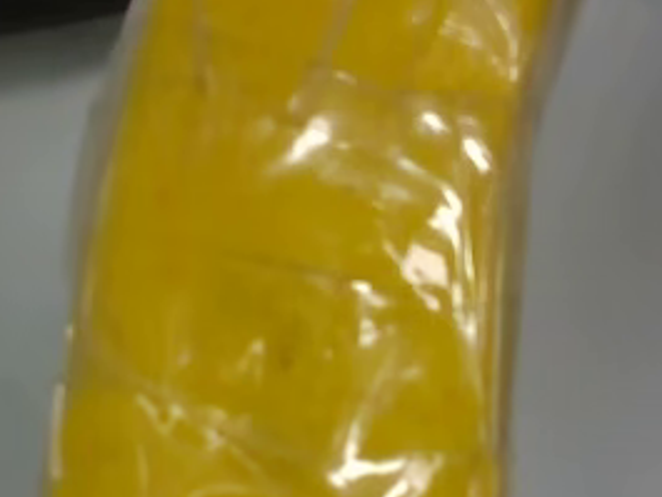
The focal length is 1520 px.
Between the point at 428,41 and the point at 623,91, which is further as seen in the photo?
the point at 623,91

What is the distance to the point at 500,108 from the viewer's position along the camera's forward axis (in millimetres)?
103

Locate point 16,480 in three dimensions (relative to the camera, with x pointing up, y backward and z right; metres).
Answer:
(-0.049, -0.318, -0.067)

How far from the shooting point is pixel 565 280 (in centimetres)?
31.5

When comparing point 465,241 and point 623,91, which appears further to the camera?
point 623,91

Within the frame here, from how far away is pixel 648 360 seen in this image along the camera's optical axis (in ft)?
1.02

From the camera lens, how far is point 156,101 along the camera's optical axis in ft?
0.33

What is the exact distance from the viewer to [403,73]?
0.10 metres

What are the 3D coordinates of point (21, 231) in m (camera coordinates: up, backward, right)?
(0.004, -0.326, -0.067)

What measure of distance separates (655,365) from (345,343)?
0.23 metres

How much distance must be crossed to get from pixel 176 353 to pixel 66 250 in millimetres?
236

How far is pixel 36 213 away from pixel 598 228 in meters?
0.12

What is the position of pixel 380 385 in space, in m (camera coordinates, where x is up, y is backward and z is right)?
(-0.008, -0.094, 0.003)

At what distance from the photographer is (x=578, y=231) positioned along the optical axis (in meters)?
0.32

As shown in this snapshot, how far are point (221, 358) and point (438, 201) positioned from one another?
0.02 meters

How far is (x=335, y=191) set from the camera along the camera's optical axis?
3.85 inches

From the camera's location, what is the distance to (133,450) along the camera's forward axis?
9.2cm

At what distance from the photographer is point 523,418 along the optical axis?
12.25 inches
